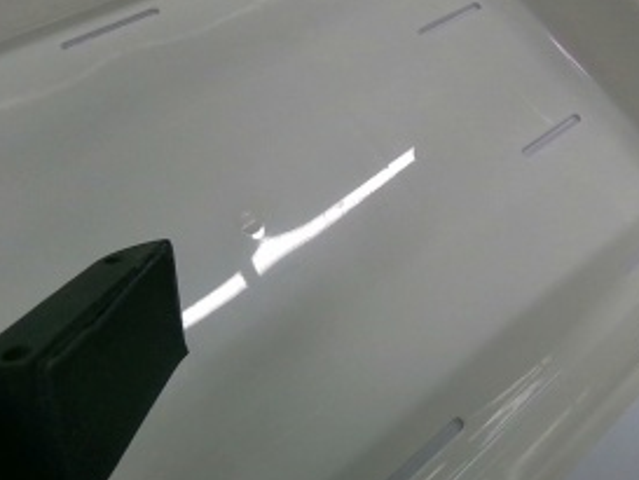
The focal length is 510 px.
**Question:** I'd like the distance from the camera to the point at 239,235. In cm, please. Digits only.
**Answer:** 16.3

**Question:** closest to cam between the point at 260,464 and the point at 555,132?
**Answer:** point at 260,464

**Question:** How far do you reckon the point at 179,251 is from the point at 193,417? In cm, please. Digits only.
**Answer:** 4.9

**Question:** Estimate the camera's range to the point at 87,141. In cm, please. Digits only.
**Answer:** 16.7

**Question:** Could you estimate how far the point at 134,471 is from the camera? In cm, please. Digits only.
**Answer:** 14.1

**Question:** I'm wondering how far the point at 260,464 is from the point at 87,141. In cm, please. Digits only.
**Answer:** 11.2

